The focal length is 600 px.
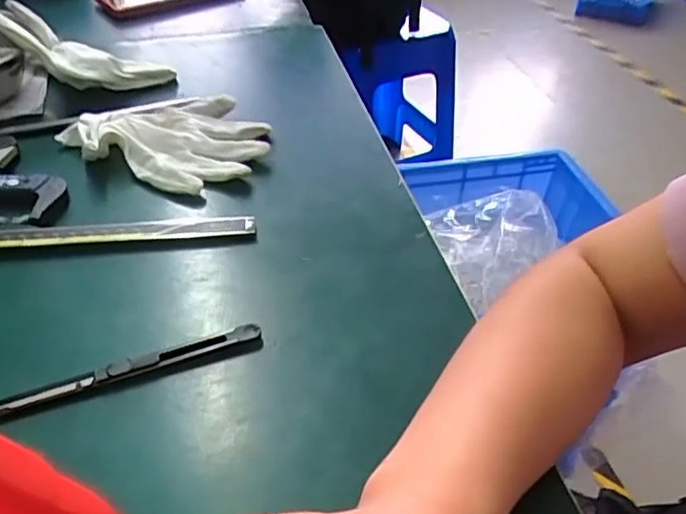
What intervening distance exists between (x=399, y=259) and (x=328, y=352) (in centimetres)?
8.7

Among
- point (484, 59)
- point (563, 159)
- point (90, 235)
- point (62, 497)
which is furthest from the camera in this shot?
point (484, 59)

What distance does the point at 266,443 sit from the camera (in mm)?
293

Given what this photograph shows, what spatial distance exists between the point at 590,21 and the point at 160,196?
2122 millimetres

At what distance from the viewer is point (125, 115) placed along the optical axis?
0.47 m

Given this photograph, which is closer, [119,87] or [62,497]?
[62,497]

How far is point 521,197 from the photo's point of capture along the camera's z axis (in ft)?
2.62

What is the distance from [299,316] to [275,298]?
20 millimetres

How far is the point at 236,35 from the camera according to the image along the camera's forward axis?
2.000 ft

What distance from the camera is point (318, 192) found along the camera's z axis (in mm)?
438

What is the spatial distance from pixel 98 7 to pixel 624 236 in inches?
23.11

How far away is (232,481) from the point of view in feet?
0.92

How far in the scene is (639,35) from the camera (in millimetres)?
2153

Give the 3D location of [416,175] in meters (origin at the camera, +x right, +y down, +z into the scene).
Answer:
(0.104, -0.115, 0.852)

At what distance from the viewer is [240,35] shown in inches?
23.73

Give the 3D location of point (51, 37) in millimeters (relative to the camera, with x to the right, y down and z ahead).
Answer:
(-235, -177, 485)

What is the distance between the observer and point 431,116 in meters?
1.50

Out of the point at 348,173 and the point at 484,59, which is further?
the point at 484,59

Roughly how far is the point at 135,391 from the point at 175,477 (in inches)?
2.01

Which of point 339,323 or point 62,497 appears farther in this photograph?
point 339,323

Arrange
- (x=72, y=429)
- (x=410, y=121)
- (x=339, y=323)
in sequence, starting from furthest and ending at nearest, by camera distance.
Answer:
(x=410, y=121), (x=339, y=323), (x=72, y=429)

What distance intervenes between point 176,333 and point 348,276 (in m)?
0.11

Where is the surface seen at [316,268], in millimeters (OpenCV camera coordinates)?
(-17, 7, 379)
